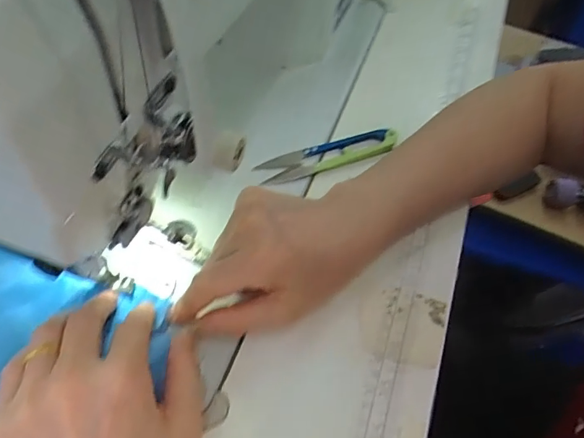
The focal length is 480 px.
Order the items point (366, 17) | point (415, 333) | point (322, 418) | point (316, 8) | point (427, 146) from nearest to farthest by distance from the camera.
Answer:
point (322, 418)
point (415, 333)
point (427, 146)
point (316, 8)
point (366, 17)

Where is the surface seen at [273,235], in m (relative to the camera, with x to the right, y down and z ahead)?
(-0.010, 0.009, 0.265)

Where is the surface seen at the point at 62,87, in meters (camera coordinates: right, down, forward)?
(-0.072, -0.042, 0.152)

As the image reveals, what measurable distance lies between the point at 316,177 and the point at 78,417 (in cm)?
23.4

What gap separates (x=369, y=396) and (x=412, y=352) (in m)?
0.040

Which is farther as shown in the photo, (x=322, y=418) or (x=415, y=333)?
(x=415, y=333)

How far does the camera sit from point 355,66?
0.459 metres

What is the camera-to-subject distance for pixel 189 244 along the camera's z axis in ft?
1.080

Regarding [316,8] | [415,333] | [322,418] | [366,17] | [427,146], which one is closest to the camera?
[322,418]

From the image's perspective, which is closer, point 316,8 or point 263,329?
point 263,329

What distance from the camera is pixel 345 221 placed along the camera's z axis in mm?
286

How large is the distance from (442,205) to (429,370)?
0.115 metres

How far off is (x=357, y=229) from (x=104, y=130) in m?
0.163

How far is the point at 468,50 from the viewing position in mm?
485

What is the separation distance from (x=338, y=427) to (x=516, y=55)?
78.1cm

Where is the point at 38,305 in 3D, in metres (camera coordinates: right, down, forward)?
(-0.150, 0.051, 0.285)

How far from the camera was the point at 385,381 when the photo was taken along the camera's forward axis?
286 mm

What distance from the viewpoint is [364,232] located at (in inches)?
11.69

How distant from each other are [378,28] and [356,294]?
327 mm

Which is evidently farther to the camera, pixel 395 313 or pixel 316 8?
pixel 316 8

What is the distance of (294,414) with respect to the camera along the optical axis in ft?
0.889

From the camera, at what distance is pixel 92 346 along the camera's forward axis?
237mm

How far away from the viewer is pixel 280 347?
0.954 feet
